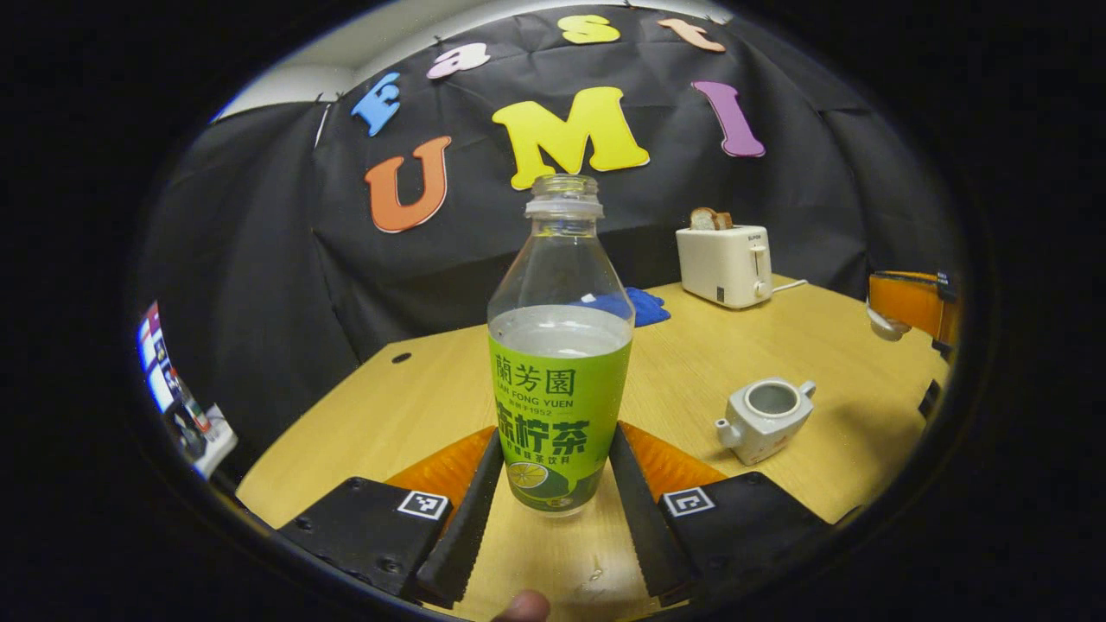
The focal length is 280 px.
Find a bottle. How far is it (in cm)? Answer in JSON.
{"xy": [558, 307], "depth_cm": 9.3}
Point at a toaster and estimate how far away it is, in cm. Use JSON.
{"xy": [723, 256], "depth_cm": 40.5}
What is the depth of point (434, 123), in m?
0.532
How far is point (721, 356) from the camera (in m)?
0.309
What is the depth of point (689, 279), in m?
0.540
